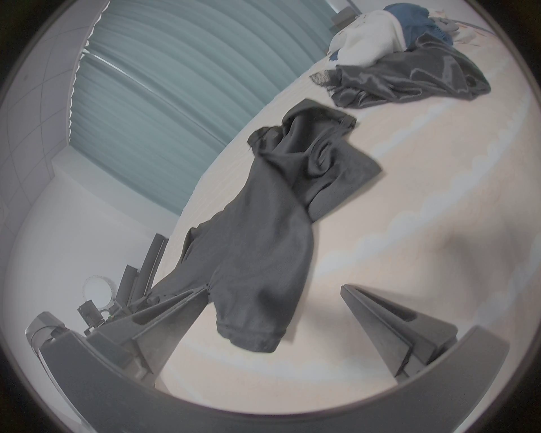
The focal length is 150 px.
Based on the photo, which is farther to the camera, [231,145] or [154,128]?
[154,128]

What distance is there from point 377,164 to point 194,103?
1661 mm

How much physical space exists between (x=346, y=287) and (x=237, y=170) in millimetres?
391

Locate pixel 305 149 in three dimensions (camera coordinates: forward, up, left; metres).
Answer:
(0.180, 0.089, -0.046)

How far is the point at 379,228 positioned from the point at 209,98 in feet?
5.330

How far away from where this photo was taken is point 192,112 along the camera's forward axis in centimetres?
115.0

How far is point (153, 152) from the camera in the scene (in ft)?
4.668

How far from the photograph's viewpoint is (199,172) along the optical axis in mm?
1712

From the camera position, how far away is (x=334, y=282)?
0.288ft

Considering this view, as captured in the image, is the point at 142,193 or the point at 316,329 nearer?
the point at 316,329

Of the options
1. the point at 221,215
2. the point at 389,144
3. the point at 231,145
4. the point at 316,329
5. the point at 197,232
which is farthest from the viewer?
the point at 231,145

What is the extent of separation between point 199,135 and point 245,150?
1.283 meters

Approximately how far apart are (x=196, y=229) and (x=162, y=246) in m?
2.239

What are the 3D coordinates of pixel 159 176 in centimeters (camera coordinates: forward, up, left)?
(171.2, 55.9, 155.3)

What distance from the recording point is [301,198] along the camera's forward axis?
148 millimetres

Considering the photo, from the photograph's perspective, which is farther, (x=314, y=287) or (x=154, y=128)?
(x=154, y=128)

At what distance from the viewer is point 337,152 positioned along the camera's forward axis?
0.130 meters

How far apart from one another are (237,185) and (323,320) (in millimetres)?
309

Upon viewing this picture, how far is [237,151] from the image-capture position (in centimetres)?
57.4

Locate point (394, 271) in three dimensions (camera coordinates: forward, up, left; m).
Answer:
(0.064, -0.031, -0.071)

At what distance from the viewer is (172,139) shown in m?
1.340

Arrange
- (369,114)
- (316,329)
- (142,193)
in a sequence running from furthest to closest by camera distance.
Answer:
(142,193) > (369,114) > (316,329)

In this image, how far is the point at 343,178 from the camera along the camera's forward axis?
0.118 meters
